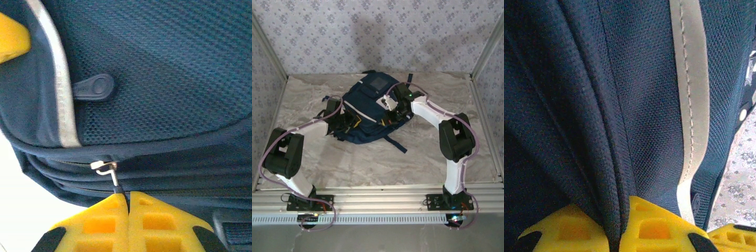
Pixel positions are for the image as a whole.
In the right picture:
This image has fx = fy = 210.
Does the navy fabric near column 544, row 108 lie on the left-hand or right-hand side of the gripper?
Left

